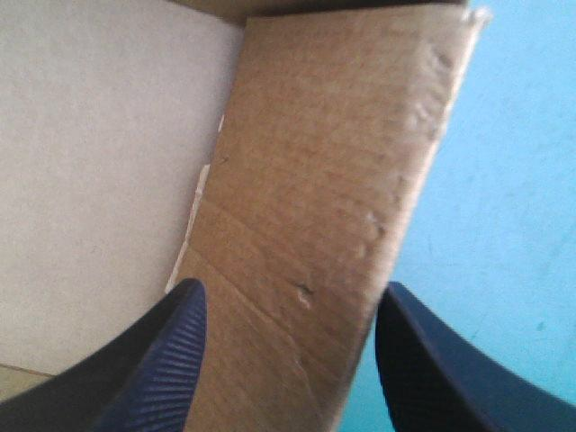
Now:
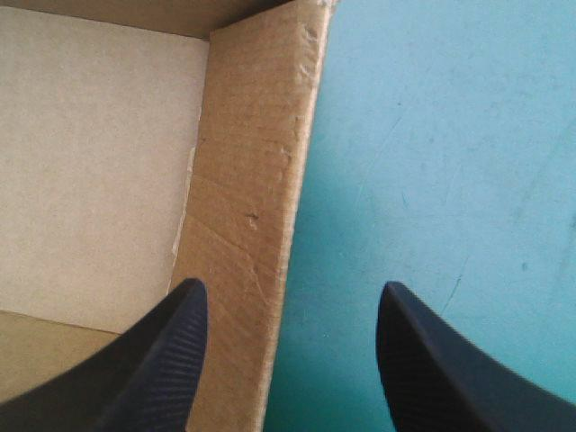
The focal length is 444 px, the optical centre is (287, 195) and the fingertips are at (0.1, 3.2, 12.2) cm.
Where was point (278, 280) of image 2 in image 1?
[343, 391]
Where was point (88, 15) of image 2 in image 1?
out of view
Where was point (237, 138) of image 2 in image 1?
[286, 175]
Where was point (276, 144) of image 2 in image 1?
[359, 205]
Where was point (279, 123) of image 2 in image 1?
[367, 177]
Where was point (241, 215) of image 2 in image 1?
[284, 281]
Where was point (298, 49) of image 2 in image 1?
[416, 79]
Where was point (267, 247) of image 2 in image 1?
[326, 339]
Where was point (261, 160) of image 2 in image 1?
[328, 219]
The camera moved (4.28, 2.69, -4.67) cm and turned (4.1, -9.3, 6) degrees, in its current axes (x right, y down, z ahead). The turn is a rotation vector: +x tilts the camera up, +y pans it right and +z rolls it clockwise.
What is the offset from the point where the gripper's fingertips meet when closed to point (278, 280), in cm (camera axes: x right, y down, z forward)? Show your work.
Same point in image 1: (343, 391)
Lens distortion: small
Without the rotation = (343, 391) rotated by (-4.1, 9.3, -6) degrees = (446, 427)
Shift in x = 446 - 278 = 168 px
Pixels from centre = 446 - 287 = 159 px
Depth = (focal length × move right - pixels from centre × move ahead) / shift = (444 × 4.28 - 159 × (-4.67)) / 168 = (1900.32 - (-742.53)) / 168 = 2642.85 / 168 = 15.7 cm
Right of the camera = (x - centre x) × depth / focal length = (278 - 287) × 15.7 / 444 = -0.3 cm
Down from the camera = (y - centre y) × depth / focal length = (280 - 195) × 15.7 / 444 = 3.0 cm
From the fingertips = (right, down, depth) - fingertips = (-0.3, 3.0, 15.7) - (0.1, 3.2, 12.2) = (-0.4, -0.2, 3.5) cm
Between the fingers? no
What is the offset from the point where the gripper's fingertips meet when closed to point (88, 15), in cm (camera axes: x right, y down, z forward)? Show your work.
Same point in image 1: out of view, so can't triangulate
Estimated depth ≈ 23.9 cm
Right of the camera = (x - centre x) × depth / focal length = (88 - 287) × 23.9 / 444 = -10.7 cm
Down from the camera = (y - centre y) × depth / focal length = (15 - 195) × 23.9 / 444 = -9.7 cm
From the fingertips = (right, down, depth) - fingertips = (-10.7, -9.7, 23.9) - (0.1, 3.2, 12.2) = (-10.8, -12.9, 11.7) cm
Between the fingers? no
